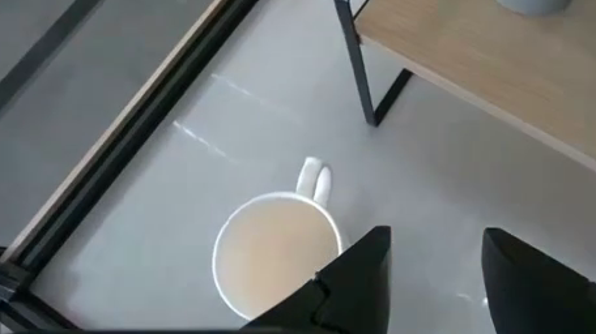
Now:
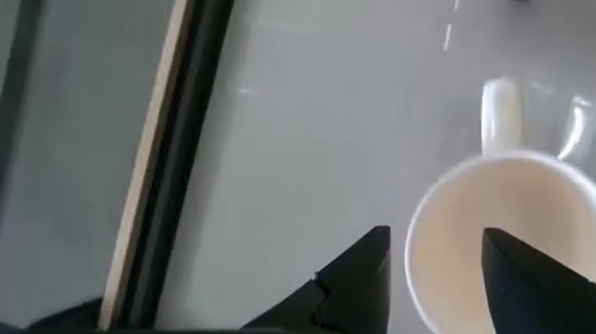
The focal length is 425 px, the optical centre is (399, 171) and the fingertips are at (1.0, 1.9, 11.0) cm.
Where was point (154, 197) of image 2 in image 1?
[80, 187]
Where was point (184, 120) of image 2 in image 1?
[133, 135]
